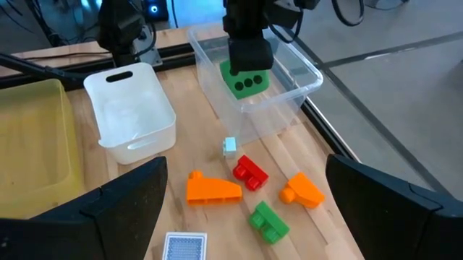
Q: If you crop this photo from the bottom edge upward, is the green block at pixel (265, 221) the last of the two to be cut away, compared with the red block at pixel (248, 172)?
A: no
Q: Nudging the orange block at pixel (301, 191) so it sits nearer the image's vertical centre line means moving it which way, right or left?
A: left
